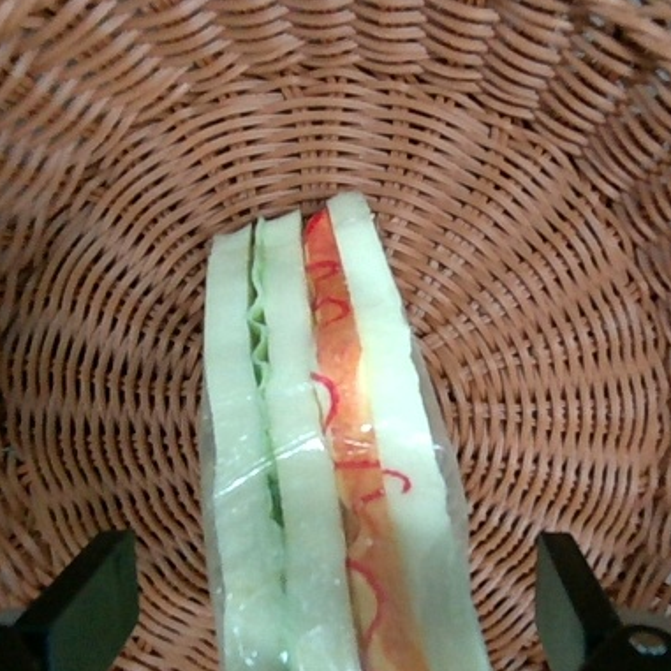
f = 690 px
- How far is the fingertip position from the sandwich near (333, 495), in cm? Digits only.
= 2.8
